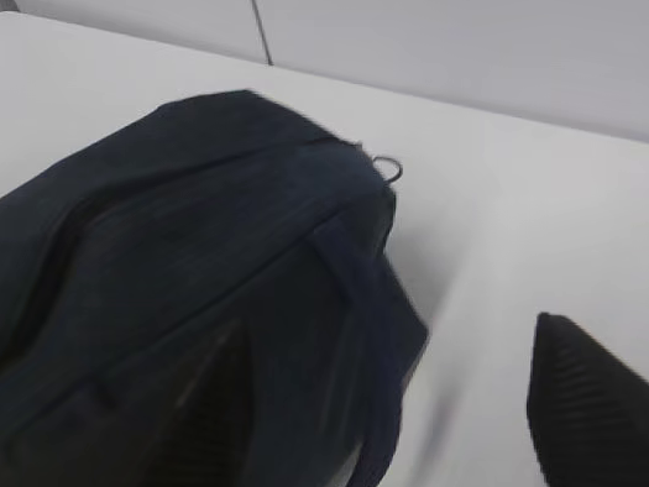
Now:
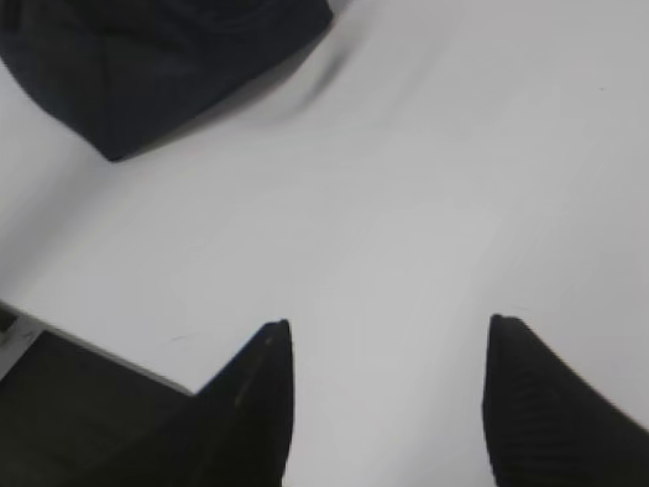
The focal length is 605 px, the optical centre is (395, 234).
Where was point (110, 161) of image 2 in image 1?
out of view
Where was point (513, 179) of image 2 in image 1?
out of view
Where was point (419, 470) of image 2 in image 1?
out of view
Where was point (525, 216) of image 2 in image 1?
out of view
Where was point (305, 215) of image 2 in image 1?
out of view
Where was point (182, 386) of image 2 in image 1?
out of view
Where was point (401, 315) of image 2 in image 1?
out of view
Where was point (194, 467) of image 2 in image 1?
on the gripper
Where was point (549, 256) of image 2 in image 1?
out of view
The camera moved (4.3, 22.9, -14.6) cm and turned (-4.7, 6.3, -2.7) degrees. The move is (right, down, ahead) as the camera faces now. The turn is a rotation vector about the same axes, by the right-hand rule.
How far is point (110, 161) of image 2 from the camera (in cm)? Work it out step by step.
In image 1: out of view, so can't triangulate
Depth ≈ 44.9 cm
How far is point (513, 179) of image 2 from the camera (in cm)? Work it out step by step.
In image 1: out of view, so can't triangulate
Depth ≈ 44.0 cm
